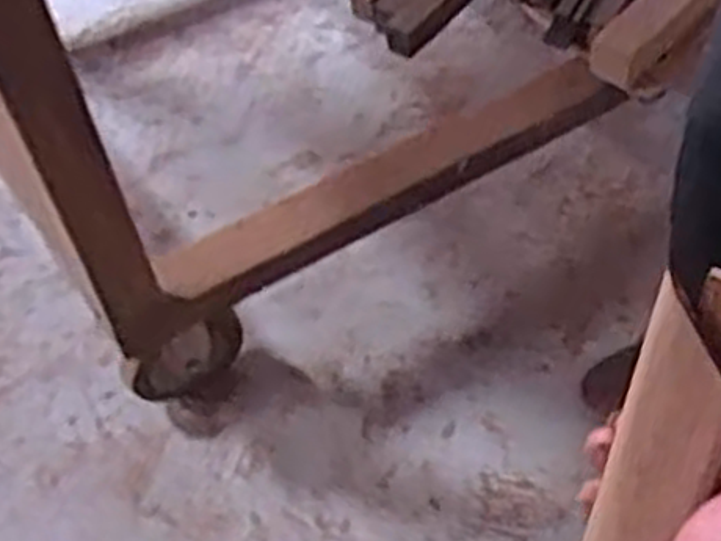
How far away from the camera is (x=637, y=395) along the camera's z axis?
1.459 ft

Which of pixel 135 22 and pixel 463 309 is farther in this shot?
pixel 135 22

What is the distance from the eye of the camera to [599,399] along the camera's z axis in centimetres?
102.4

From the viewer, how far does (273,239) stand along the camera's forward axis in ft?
3.341

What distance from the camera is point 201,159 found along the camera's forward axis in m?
1.354

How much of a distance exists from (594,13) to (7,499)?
2.393 ft

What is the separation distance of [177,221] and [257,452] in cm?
31.4

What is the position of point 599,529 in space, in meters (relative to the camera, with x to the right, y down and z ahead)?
(0.105, 0.113, 0.474)

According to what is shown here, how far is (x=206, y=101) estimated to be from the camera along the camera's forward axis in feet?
4.643

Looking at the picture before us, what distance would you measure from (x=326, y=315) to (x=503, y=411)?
0.728ft

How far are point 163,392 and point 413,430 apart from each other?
238 millimetres

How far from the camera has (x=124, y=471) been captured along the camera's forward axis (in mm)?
1101

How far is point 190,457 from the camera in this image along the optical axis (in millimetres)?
1100

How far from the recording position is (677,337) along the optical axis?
42.4 centimetres

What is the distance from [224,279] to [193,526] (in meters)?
0.231

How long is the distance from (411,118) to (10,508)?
2.042 ft

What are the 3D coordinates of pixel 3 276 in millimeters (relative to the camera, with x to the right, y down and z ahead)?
(-363, 6, 1260)

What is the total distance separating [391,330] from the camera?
1183 mm

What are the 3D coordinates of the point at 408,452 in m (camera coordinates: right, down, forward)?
(0.051, 0.176, 1.080)
